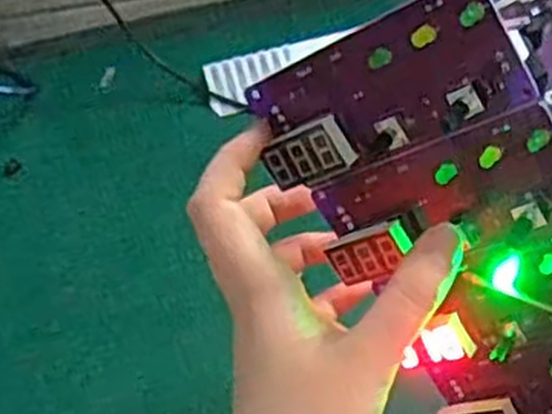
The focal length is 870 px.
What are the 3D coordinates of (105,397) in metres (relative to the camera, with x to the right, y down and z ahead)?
(-0.086, 0.100, 0.467)

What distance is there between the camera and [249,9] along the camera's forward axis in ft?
2.063

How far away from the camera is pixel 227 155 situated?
0.343m

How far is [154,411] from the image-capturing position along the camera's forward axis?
463mm

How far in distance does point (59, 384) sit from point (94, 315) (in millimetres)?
47

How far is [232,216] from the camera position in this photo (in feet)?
1.090

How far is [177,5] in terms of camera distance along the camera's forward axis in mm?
625

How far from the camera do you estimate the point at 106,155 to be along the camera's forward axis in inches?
22.99

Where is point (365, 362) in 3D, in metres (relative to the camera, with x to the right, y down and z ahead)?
(0.031, 0.054, 0.300)

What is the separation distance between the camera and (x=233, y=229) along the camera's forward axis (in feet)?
1.084

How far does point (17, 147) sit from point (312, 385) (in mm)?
351

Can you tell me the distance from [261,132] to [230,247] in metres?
0.049

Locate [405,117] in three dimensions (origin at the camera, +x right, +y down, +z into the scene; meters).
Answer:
(0.048, -0.033, 0.322)

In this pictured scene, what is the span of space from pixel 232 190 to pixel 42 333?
0.676ft

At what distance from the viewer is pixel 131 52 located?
2.047 ft

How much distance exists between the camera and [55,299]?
517 mm
